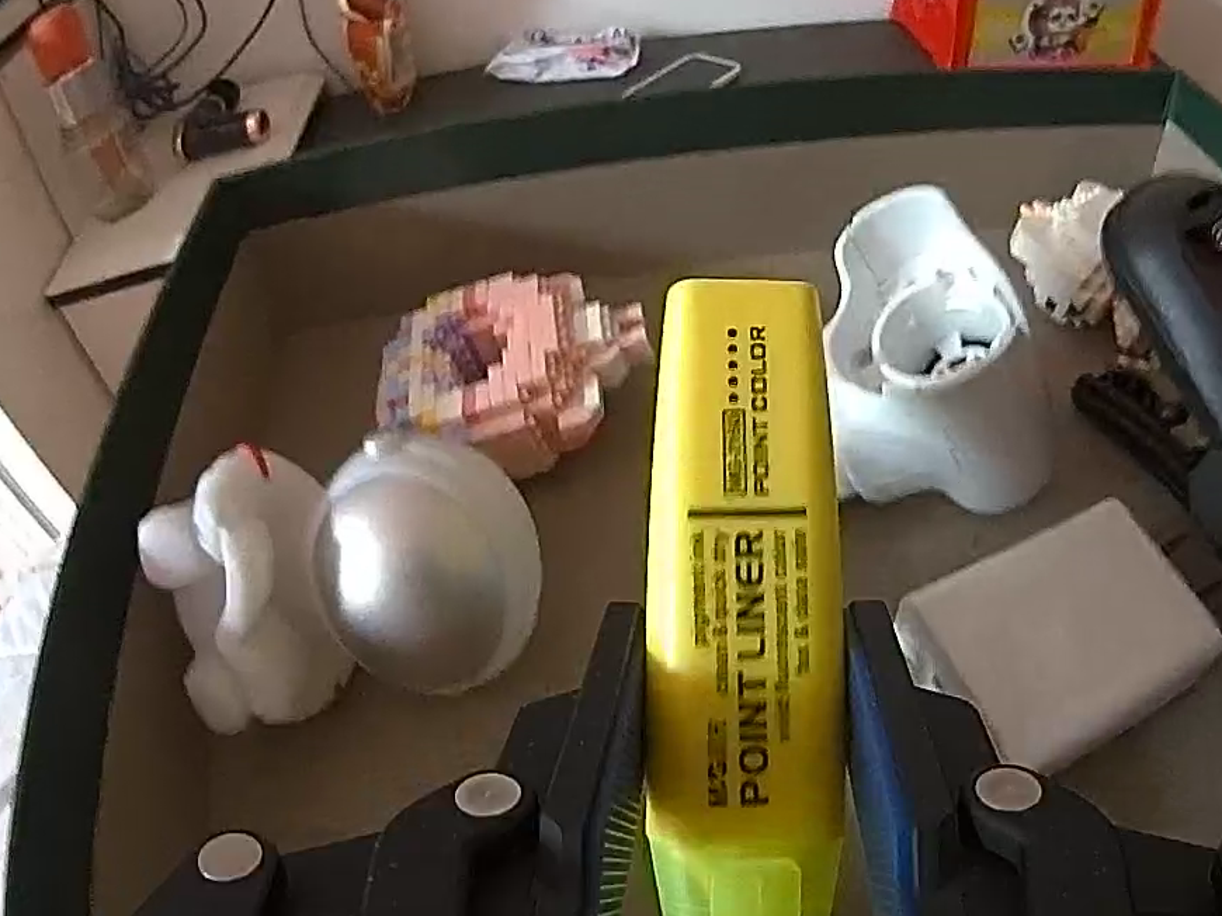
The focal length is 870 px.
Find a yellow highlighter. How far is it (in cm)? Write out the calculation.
Location: (745, 551)
Endpoints: (646, 655), (843, 655)
Size in the image = 843 − 646 = 197 px
Real size ≈ 2.4 cm
Depth = focal length × real size ÷ size in the image = 870 × 2.4 ÷ 197 = 10.6 cm
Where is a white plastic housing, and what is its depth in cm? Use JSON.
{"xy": [934, 367], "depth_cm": 15.8}
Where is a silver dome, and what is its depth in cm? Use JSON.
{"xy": [436, 579], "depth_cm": 13.6}
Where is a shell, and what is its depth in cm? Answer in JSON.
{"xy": [1061, 240], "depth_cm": 21.0}
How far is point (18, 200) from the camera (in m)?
0.68
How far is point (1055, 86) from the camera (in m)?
0.22
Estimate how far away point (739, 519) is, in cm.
10.9
